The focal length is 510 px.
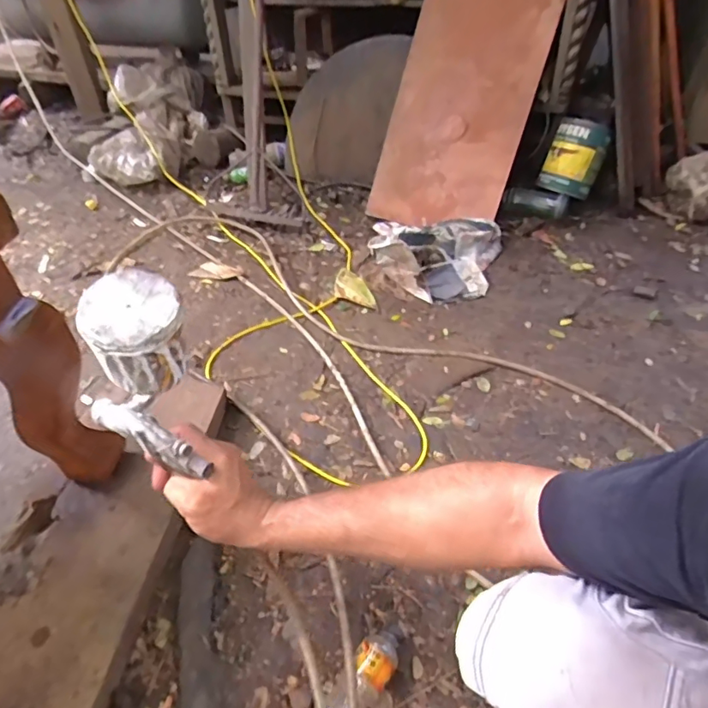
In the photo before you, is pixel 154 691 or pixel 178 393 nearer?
pixel 154 691

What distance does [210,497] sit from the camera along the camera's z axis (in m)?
0.46

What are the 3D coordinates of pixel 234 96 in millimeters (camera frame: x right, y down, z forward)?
(-439, -946, 1878)

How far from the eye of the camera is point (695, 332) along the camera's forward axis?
124.9cm

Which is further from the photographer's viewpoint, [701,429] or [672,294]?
[672,294]

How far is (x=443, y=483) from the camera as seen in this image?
1.504 ft

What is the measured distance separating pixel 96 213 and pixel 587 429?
1678mm

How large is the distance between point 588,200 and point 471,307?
2.162ft

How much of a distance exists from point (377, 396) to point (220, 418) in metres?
0.34

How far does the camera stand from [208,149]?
1886 mm

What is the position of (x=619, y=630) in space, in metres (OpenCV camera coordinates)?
(0.180, 0.188, 0.347)

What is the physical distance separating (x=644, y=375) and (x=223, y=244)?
47.76 inches

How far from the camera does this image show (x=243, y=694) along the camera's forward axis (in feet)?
2.34

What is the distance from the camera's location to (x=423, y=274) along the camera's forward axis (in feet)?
4.51

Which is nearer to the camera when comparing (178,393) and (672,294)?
(178,393)

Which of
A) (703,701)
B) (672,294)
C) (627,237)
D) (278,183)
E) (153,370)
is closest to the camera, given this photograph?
(703,701)

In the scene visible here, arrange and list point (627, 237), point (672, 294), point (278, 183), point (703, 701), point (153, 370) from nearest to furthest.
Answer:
point (703, 701), point (153, 370), point (672, 294), point (627, 237), point (278, 183)

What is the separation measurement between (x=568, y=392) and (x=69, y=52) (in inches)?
89.97

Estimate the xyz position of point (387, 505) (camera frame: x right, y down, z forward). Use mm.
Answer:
(31, 137, 461)

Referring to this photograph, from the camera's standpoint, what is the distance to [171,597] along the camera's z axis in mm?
810

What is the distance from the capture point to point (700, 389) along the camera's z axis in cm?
114.1

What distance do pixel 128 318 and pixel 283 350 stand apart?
2.715ft

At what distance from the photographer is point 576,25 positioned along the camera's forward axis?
58.01 inches
